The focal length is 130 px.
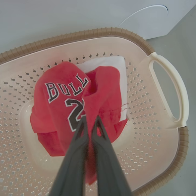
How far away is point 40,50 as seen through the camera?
0.186 m

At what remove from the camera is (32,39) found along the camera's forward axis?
203 millimetres

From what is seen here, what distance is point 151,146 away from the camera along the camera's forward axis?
0.722ft

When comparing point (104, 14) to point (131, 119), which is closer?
point (104, 14)

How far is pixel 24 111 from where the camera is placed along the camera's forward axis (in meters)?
0.273

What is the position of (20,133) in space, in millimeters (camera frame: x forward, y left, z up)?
(258, 153, -70)

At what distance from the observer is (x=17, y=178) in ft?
0.713

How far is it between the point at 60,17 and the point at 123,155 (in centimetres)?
25.1

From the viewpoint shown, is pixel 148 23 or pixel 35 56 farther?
pixel 148 23

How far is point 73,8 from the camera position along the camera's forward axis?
0.570 ft

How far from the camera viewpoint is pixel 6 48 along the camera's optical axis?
0.202 meters

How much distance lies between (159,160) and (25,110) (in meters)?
0.259

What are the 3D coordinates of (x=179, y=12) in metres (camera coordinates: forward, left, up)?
(0.269, -0.168, 0.177)

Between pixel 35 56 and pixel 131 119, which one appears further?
pixel 131 119

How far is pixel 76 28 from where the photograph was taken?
0.214 meters

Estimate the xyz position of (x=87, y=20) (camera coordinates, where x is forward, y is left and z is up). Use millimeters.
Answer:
(204, 17, 122)

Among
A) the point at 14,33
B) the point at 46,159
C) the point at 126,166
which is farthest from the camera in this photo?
the point at 46,159

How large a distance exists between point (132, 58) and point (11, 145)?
0.848 ft

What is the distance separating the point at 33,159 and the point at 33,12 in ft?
0.843

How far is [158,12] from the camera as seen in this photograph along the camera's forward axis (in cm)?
24.8

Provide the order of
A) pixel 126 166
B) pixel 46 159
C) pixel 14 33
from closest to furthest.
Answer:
1. pixel 14 33
2. pixel 126 166
3. pixel 46 159

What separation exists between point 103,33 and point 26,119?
22.4cm

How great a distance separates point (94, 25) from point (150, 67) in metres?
0.117
